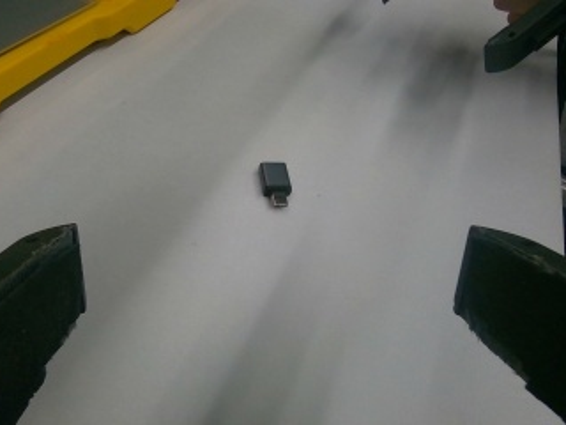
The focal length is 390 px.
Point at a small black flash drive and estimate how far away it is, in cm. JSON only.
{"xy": [273, 170], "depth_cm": 20.5}
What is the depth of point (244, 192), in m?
0.204
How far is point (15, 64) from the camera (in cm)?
20.0
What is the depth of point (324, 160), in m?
0.226
